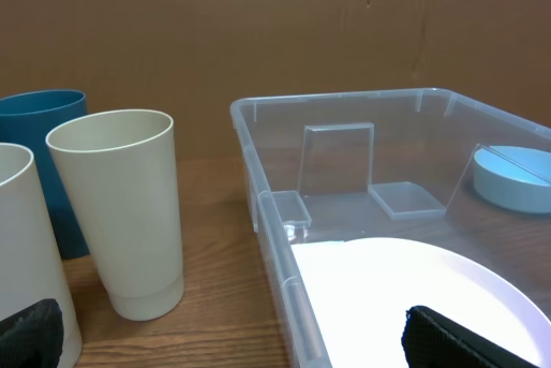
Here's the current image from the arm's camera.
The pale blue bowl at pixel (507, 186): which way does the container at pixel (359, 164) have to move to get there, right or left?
right
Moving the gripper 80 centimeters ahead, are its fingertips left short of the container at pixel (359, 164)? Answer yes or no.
no
